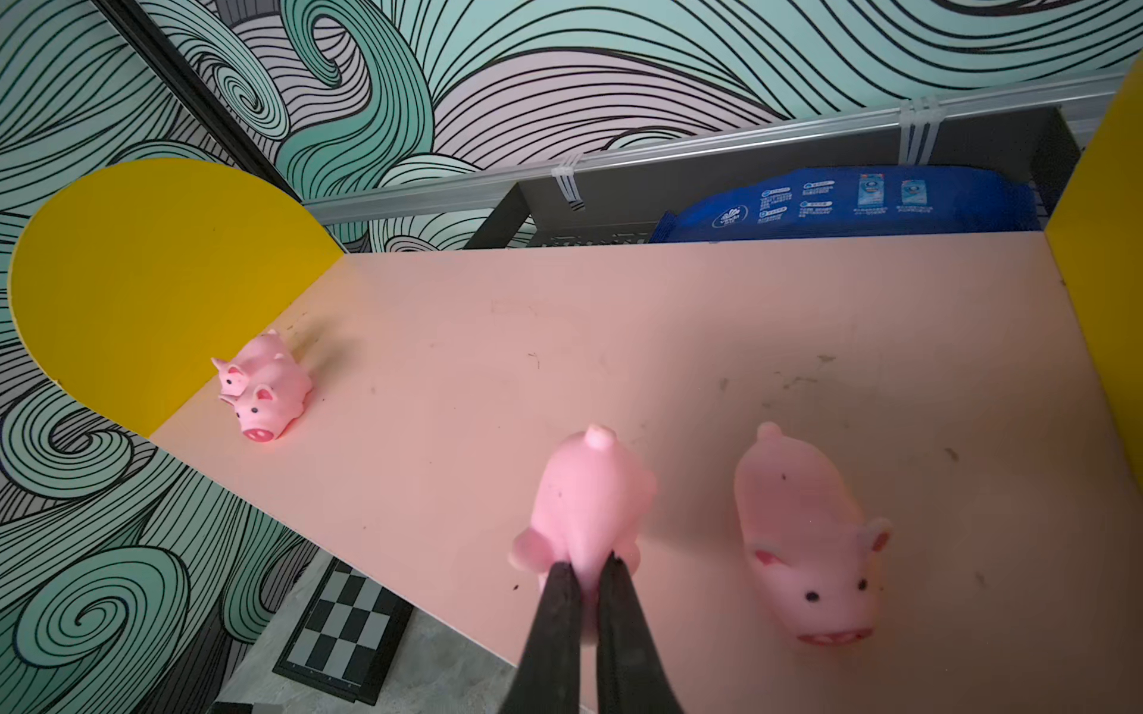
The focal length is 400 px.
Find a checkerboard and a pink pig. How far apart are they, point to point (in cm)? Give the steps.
Checkerboard: at (339, 653), depth ≈ 53.7 cm
Pink pig: at (811, 539), depth ≈ 9.6 cm
Difference in the image plane ≈ 50.6 cm
Depth difference = 53.7 - 9.6 = 44.1 cm
Distance = sqrt(difference in the image plane^2 + depth difference^2) = sqrt(50.6^2 + 44.1^2) = 67.1 cm
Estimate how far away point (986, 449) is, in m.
0.116
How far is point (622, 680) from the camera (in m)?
0.061
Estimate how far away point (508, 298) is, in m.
0.243
